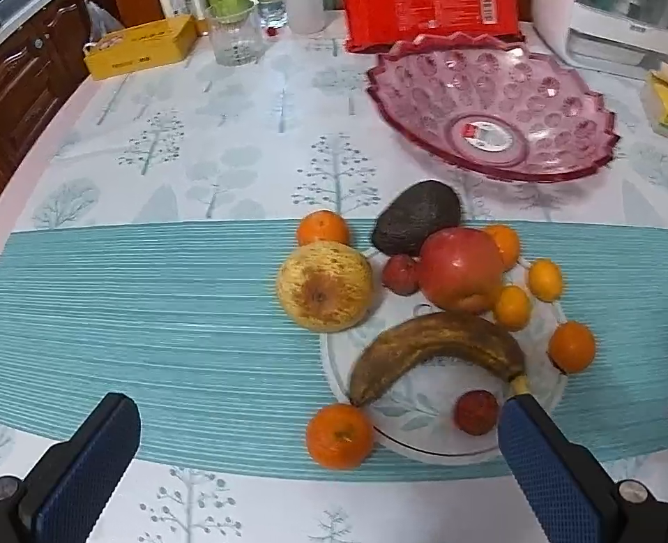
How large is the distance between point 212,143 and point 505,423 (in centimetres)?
45.1

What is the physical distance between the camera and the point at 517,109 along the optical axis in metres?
0.464

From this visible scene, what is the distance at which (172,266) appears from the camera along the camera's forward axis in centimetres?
37.4

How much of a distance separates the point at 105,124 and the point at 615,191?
661 mm

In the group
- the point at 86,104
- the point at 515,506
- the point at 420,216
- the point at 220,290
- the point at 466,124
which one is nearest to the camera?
the point at 515,506

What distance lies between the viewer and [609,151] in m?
0.340

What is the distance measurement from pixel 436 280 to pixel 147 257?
0.265 metres

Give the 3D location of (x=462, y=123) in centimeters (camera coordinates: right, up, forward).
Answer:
(15.1, 17.2, 46.4)

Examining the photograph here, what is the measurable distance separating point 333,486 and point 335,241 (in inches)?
7.33

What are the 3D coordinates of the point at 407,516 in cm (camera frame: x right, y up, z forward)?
(5.1, -16.3, 25.1)

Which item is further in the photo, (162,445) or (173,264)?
(173,264)

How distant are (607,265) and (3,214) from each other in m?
0.708

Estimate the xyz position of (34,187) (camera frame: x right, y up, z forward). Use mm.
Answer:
(-397, 114, 463)

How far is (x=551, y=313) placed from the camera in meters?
0.327

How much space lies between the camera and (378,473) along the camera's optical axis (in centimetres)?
26.9

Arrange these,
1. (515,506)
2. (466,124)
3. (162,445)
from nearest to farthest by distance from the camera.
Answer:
(515,506) → (162,445) → (466,124)

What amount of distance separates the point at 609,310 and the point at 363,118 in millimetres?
336

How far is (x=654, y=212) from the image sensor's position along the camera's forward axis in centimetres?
38.3

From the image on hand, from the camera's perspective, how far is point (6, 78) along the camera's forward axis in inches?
41.37

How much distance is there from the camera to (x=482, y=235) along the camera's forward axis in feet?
0.991

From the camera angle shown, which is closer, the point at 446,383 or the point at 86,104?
the point at 446,383

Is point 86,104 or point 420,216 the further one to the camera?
point 86,104

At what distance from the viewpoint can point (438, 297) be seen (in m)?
0.306
